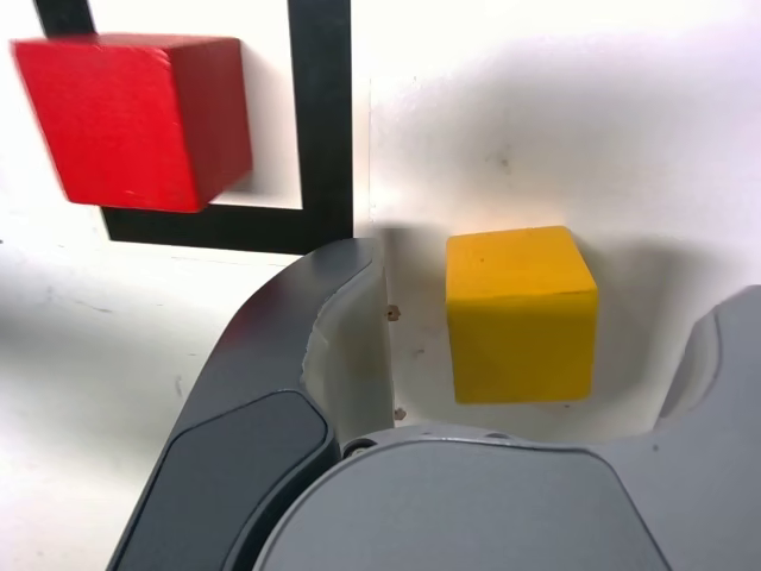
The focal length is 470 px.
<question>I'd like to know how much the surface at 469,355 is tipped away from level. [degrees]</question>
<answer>3</answer>
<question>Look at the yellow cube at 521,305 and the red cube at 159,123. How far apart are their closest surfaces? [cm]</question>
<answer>6.9</answer>
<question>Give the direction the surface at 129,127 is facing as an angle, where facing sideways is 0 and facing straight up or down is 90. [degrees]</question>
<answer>88</answer>
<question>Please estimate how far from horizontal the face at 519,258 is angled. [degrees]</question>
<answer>90</answer>
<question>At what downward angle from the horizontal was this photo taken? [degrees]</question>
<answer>58</answer>
